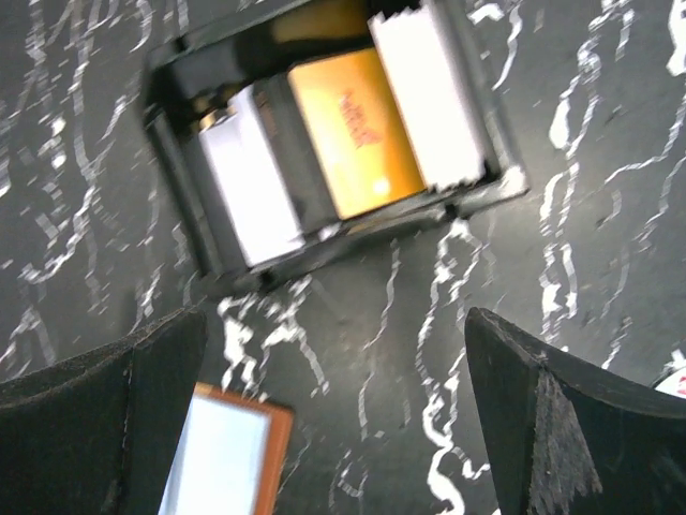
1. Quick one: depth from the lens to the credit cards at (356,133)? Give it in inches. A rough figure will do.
That's 10 inches.
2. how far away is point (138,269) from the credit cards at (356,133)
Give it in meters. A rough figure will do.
That's roughly 0.17 meters.
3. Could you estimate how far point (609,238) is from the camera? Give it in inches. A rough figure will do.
It's 11 inches away.
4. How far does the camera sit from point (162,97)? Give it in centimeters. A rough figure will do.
Maybe 24 centimeters.
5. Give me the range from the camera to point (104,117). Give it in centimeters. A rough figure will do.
The depth is 30 centimeters.
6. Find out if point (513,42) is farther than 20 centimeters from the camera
Yep.
